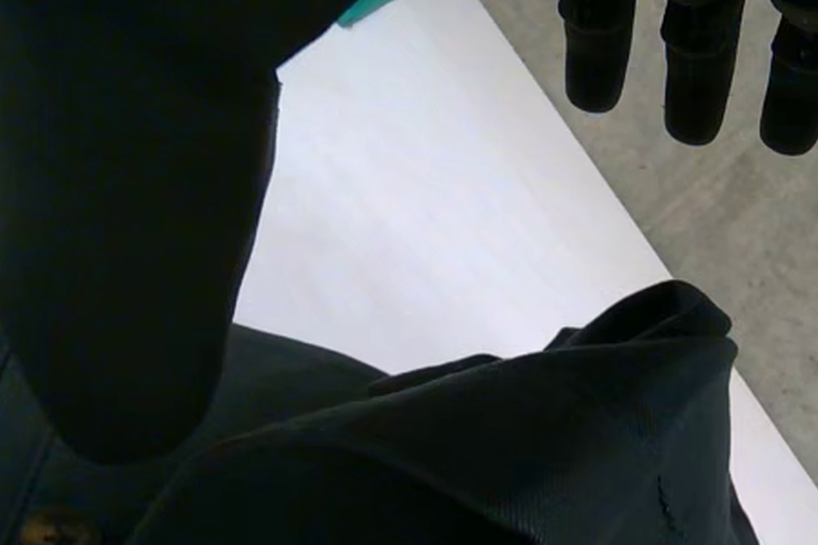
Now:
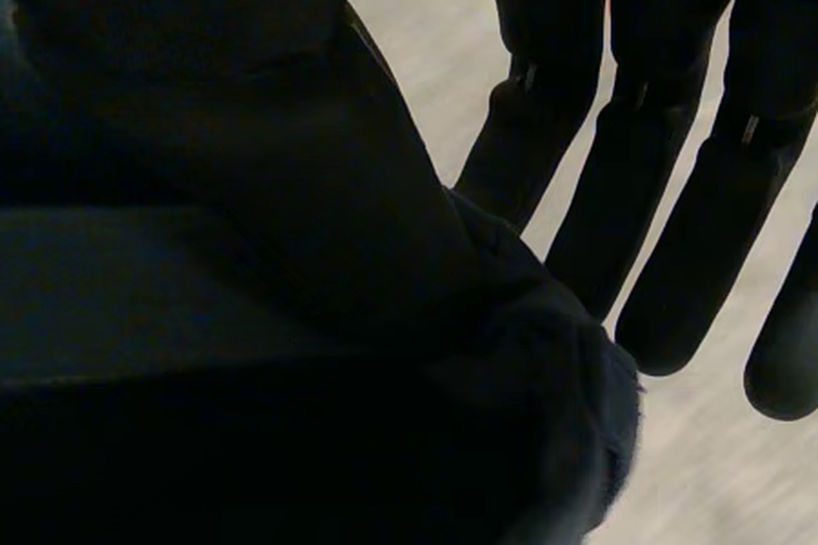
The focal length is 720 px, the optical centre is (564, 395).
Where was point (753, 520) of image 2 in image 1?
out of view
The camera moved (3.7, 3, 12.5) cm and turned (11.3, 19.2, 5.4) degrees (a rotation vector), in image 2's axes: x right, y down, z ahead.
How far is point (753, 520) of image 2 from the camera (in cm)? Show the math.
In image 1: out of view, so can't triangulate
Estimated depth ≈ 51.1 cm
